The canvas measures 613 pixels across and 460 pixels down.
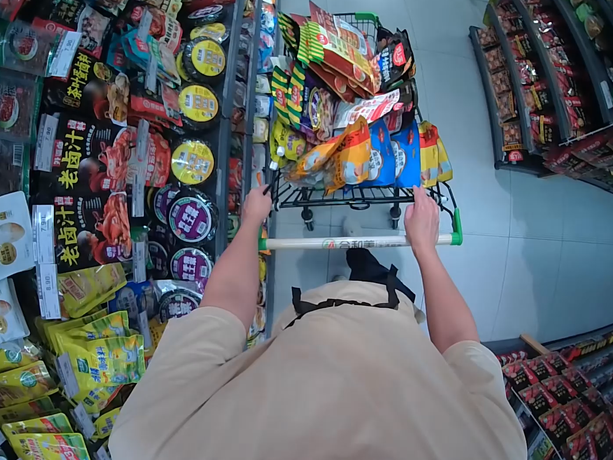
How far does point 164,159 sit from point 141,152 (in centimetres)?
27.8

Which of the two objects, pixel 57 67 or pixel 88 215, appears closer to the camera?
pixel 57 67

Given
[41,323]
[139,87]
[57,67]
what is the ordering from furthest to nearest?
[139,87]
[41,323]
[57,67]

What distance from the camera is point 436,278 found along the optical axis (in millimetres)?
469

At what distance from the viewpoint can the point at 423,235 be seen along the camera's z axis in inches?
22.06

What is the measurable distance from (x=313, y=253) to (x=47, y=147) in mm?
1414

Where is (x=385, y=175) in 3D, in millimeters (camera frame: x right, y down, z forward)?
(207, -139, 668)

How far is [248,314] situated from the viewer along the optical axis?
37.4 centimetres

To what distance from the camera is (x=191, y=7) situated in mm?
890

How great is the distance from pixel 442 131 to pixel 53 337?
1999mm

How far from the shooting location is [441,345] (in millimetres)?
368

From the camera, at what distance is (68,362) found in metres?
0.31

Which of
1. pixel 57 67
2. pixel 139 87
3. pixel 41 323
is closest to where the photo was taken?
pixel 57 67

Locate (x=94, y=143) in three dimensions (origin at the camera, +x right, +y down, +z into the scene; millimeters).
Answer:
(-451, -191, 427)

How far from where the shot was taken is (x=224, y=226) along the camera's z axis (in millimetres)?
974

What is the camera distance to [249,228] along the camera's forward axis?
56.8 cm

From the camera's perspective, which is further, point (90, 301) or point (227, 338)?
point (90, 301)

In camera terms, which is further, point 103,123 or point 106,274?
point 106,274

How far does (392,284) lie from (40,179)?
841mm

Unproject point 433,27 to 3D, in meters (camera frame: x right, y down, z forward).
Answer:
(0.950, -1.383, 1.328)

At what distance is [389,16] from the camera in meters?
1.41

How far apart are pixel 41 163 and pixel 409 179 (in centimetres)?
79.1

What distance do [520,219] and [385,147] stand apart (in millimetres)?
1549
